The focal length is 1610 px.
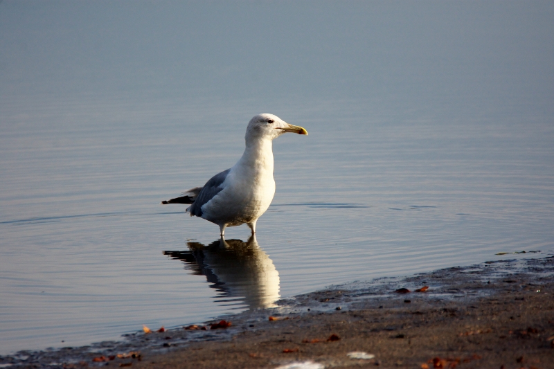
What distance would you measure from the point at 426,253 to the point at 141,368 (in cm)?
925

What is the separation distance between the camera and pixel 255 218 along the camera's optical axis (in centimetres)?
2478

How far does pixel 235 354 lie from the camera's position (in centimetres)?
1341

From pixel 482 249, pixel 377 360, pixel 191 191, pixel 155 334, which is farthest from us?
pixel 191 191

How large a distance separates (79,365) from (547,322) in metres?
4.03

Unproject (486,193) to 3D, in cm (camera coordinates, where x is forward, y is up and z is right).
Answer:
(3033, -17, 395)

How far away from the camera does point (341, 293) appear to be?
1758 cm

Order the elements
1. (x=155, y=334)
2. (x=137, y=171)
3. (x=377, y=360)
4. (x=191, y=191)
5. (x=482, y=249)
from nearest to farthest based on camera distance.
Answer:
(x=377, y=360) < (x=155, y=334) < (x=482, y=249) < (x=191, y=191) < (x=137, y=171)

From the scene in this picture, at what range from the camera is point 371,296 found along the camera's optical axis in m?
17.1

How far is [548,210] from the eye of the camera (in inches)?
1053

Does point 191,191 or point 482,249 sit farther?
point 191,191

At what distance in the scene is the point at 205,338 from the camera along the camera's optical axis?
14750 millimetres

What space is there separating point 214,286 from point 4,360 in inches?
220

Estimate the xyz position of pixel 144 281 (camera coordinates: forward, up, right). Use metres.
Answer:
(20.67, -1.25, -1.71)

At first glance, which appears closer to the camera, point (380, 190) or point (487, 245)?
point (487, 245)

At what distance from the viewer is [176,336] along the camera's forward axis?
1512 centimetres

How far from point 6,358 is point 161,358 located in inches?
69.8

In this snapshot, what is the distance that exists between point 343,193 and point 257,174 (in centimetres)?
763

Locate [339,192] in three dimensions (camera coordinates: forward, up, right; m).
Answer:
(31.62, -0.16, 1.23)

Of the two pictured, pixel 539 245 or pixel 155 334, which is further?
pixel 539 245

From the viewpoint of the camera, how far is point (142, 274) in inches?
840

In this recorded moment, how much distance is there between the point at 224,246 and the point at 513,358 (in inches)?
498

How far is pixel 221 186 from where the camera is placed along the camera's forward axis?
2455cm
